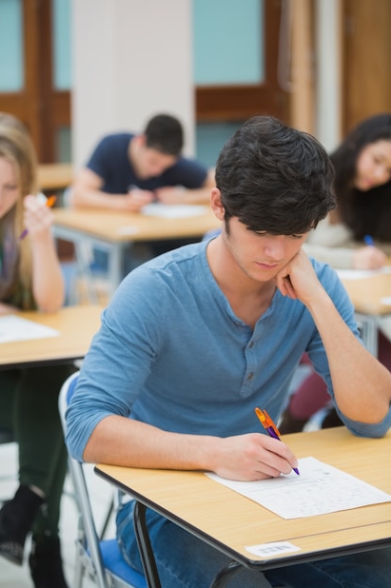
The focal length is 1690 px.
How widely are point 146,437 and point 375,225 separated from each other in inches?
135

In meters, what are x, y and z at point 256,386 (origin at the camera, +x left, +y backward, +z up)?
(-0.11, -3.18, -0.17)

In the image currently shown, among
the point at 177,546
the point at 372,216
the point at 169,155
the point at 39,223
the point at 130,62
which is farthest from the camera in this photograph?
the point at 130,62

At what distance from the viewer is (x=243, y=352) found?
10.3 feet

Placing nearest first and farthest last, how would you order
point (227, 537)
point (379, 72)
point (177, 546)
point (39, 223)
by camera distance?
point (227, 537)
point (177, 546)
point (39, 223)
point (379, 72)

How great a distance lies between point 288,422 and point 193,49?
7254mm

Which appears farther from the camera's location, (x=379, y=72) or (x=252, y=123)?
(x=379, y=72)

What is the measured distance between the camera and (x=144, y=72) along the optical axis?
10237 millimetres

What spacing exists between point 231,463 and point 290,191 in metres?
0.45

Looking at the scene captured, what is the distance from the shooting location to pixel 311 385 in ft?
17.2

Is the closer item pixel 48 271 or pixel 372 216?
pixel 48 271

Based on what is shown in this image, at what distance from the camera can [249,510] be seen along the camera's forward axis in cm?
254

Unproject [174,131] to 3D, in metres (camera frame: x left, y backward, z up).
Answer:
(0.10, -8.19, 0.79)

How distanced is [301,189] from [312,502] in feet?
1.71

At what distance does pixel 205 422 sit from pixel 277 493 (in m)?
0.50

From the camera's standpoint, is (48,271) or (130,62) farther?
(130,62)

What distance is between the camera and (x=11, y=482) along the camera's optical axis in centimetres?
579

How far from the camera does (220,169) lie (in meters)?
2.88

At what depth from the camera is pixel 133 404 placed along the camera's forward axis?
3.20 m

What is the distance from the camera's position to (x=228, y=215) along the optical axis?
291 cm

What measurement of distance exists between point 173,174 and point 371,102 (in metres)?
4.09

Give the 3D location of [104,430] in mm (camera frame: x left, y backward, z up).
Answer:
(153, -2825, -228)

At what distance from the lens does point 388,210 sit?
20.0ft
